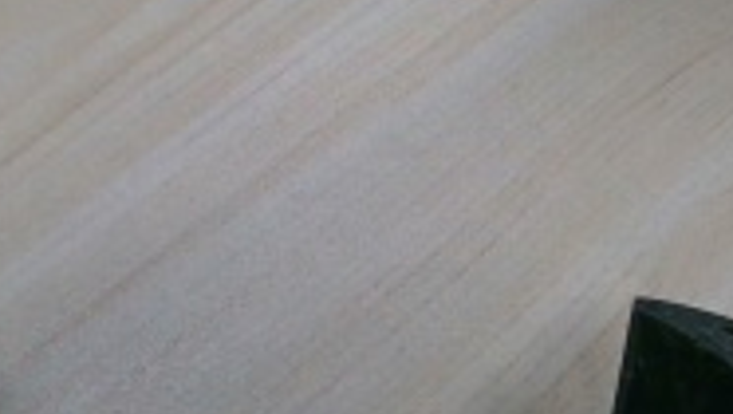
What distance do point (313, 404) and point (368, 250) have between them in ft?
0.079

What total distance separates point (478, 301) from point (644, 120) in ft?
0.142

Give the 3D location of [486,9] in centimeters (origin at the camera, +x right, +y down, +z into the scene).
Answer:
(1.9, -3.2, 15.0)

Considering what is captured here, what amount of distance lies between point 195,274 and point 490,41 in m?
0.064

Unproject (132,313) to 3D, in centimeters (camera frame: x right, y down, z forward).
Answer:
(-3.1, 1.4, 10.8)

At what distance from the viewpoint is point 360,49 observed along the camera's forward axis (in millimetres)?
141

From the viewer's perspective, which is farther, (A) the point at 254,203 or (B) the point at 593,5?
(B) the point at 593,5

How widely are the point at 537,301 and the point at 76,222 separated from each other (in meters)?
0.064

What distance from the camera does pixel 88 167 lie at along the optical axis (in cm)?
12.0

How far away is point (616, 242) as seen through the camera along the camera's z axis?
12.7 cm

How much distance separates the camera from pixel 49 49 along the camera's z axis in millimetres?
131

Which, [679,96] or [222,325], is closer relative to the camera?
[222,325]

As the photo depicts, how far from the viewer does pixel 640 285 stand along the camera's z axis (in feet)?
0.407

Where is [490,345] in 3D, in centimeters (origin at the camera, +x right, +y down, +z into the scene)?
(1.6, 1.8, 11.5)

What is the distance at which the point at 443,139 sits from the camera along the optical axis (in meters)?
0.133

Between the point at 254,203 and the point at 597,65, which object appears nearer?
the point at 254,203

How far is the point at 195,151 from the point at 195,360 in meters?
0.033

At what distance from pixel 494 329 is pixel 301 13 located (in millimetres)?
61

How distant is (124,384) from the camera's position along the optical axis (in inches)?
4.04

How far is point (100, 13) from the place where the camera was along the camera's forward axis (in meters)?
0.137

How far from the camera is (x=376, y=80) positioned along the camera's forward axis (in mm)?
138
